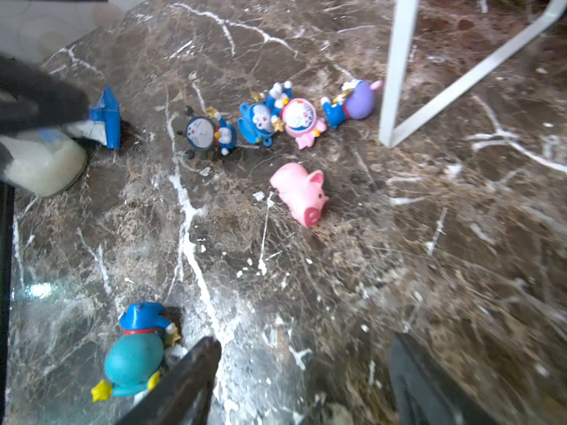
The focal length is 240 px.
Operator: What does the pig located at <297, 186> measure across?
Robot: 0.030 m
Operator: Along the viewing direction, how far away is the pig located at <297, 186>?
Robot: 0.158 m
Operator: Tell me how far into the scene the tiny blue figurine located at <257, 129> sits, measured from the camera.
Robot: 0.201 m
Operator: Estimate the distance that separates the pig located at <297, 186> and the tiny blue figurine located at <257, 129>.
Robot: 0.074 m
